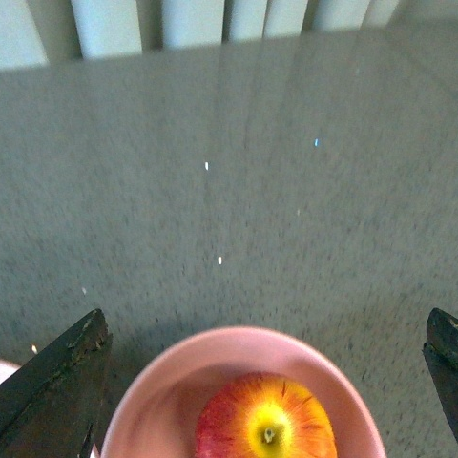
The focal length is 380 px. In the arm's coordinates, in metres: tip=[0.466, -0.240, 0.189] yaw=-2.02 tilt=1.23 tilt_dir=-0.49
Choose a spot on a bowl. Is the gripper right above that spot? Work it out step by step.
Bowl: at (158, 396)
Spot straight below the gripper: (217, 417)
Offset right in the picture ≈ -0.028 m
Offset up in the picture ≈ 0.015 m
Picture right, in the arm's axes = (cos(yaw), sin(yaw)) = (cos(-2.02), sin(-2.02)) = (-0.434, -0.901)
Picture up, in the arm's axes = (-sin(yaw), cos(yaw)) = (0.901, -0.434)
Move = offset right * picture right + offset up * picture up = -0.028 * (-0.434, -0.901) + 0.015 * (0.901, -0.434) = (0.026, 0.019) m
Target = tip + move = (0.466, -0.240) + (0.026, 0.019) = (0.492, -0.221) m
Distance to move = sqrt(0.026^2 + 0.019^2) = 0.032 m
Lined up (within 0.02 m)? 0.032 >= 0.02, so no
